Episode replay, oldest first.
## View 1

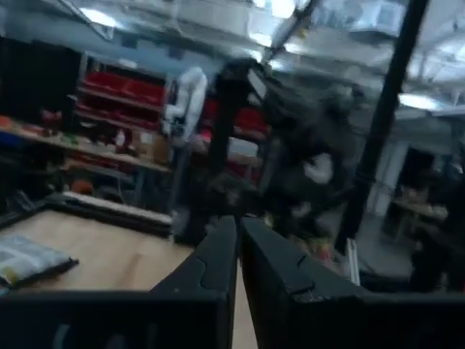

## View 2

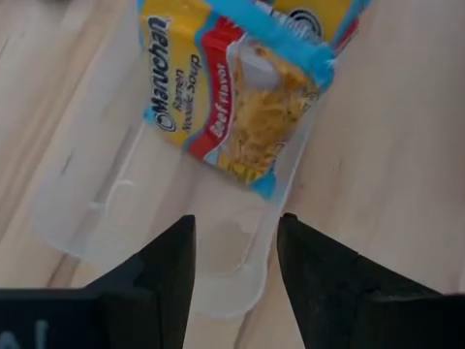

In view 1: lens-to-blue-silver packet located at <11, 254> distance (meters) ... 0.4
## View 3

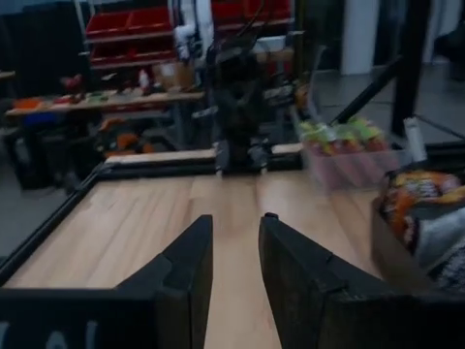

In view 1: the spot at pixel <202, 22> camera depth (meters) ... 4.1
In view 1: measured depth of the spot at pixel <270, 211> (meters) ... 0.5
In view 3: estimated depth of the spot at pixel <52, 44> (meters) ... 3.6
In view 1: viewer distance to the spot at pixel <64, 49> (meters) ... 3.7
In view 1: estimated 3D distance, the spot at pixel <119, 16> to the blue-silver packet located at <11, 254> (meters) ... 4.3
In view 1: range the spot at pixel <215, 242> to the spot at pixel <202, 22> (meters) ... 4.5
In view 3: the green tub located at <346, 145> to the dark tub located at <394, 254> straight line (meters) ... 0.3
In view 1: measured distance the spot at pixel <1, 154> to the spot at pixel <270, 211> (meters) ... 2.9
